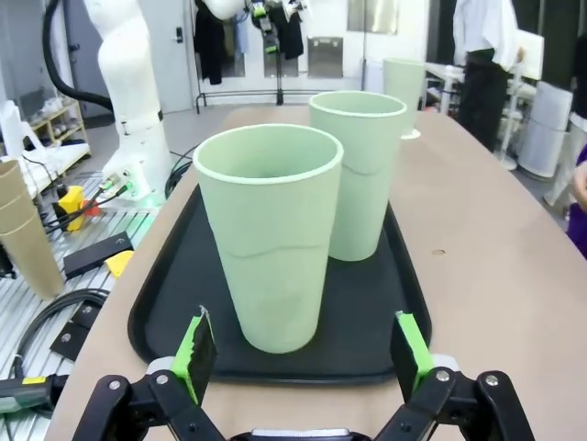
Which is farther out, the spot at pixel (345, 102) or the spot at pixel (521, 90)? spot at pixel (521, 90)
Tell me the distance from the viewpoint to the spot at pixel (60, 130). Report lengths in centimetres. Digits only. 245.7
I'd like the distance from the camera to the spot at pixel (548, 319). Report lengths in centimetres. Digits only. 26.0
